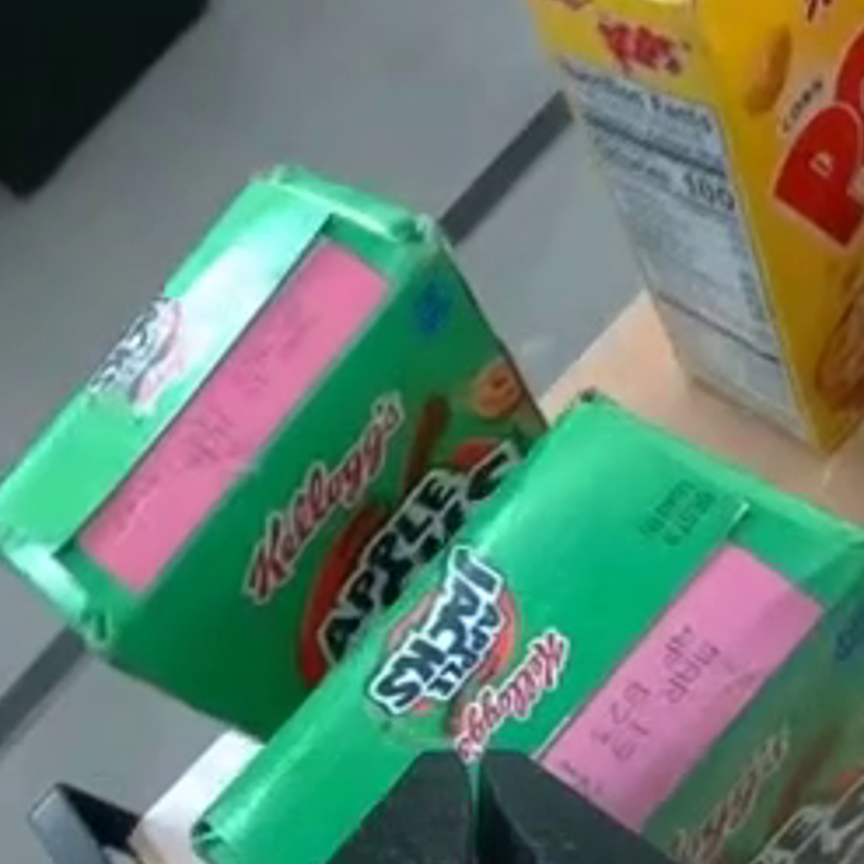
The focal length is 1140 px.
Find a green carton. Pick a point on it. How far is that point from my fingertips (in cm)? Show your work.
Where the fingertips would meet: at (475, 801), depth ≈ 11.0 cm
Green carton: at (271, 456), depth ≈ 15.5 cm
Ahead = object depth - fingertip depth = 15.5 - 11.0 = 4.5 cm
Right of the fingertips ≈ -2.4 cm
Down from the fingertips ≈ -3.9 cm
Distance = √(ahead² + right² + down²) = √(4.5² + (-2.4)² + (-3.9)²) = 6.4 cm
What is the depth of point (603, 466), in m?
0.125
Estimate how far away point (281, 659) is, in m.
0.176
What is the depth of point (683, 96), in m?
0.171
